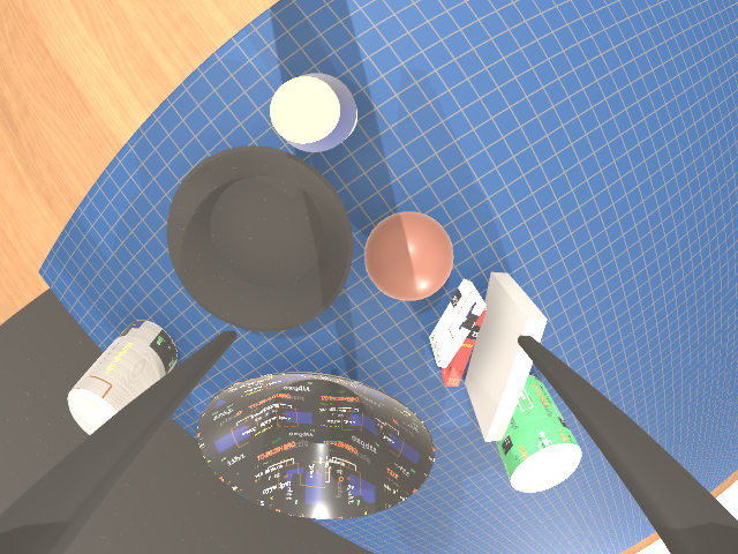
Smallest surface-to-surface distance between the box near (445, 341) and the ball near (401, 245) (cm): 3.1
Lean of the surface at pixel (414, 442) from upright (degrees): 41
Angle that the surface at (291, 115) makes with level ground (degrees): 0
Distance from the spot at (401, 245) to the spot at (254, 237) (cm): 13.0
